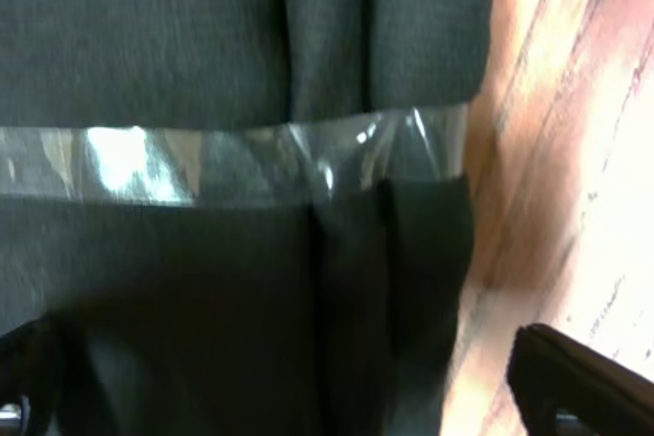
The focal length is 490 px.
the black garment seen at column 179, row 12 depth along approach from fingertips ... 1.4 centimetres
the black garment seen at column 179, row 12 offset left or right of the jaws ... 1.8 centimetres left
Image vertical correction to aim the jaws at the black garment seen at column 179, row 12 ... up
